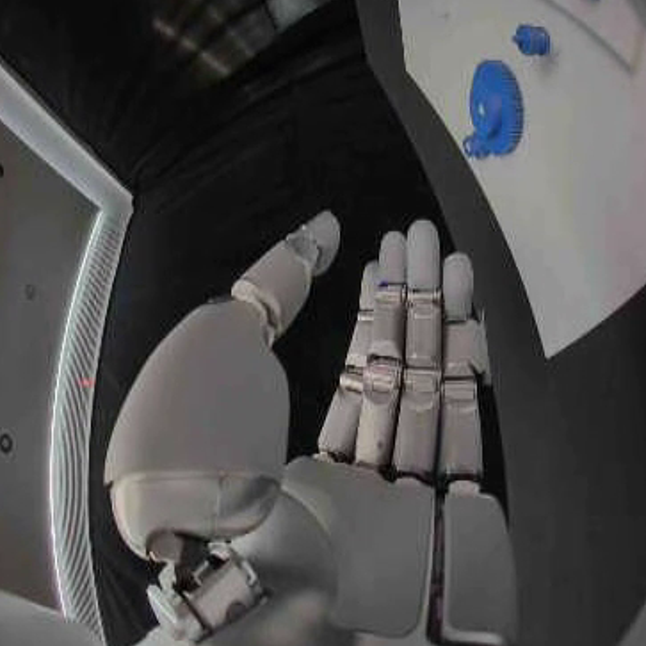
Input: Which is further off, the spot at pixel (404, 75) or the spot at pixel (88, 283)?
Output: the spot at pixel (88, 283)
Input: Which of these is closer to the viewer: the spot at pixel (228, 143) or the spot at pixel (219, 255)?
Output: the spot at pixel (219, 255)
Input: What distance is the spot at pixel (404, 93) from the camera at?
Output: 33.6 centimeters
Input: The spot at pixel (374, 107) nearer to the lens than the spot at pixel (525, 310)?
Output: no
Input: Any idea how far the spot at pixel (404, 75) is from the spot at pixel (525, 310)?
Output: 33.1 centimeters
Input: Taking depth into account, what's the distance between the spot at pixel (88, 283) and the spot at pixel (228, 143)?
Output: 117.3 centimeters
